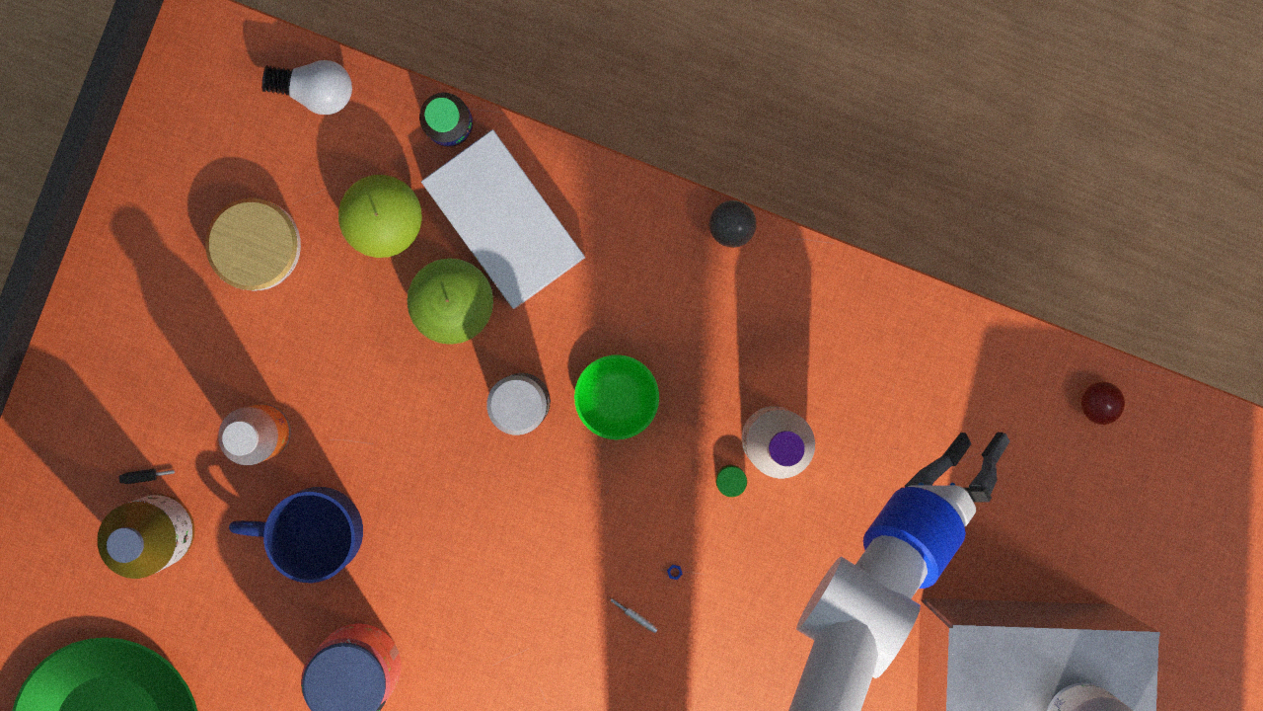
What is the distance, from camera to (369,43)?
355.7 cm

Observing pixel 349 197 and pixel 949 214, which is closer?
pixel 349 197

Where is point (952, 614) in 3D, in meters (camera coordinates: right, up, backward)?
(0.283, -0.228, -2.533)

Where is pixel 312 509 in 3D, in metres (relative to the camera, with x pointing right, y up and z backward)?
(-0.297, -0.143, -2.679)

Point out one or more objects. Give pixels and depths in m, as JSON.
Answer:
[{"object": "box", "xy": [503, 219], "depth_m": 2.645}, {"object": "bottle", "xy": [446, 119], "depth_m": 2.573}]

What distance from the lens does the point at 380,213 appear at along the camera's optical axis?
2.610 m

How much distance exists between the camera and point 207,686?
2685mm

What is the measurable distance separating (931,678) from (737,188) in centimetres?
112.0

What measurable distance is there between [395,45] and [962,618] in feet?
4.433

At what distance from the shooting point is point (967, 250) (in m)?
3.560

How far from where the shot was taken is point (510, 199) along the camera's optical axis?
2644mm

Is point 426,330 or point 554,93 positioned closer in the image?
point 426,330

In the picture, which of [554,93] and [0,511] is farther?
[554,93]

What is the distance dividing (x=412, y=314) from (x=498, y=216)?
0.120 meters

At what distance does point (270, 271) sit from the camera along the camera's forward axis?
2646mm

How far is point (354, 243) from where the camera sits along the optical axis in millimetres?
2628

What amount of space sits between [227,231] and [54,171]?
0.169 meters

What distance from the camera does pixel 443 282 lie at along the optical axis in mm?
2610
